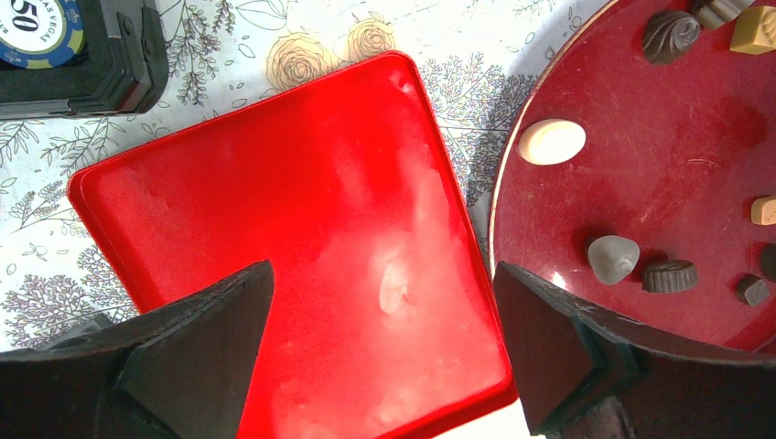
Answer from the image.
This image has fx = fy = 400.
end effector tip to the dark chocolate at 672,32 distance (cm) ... 21.8
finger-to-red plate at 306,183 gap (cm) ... 10.4
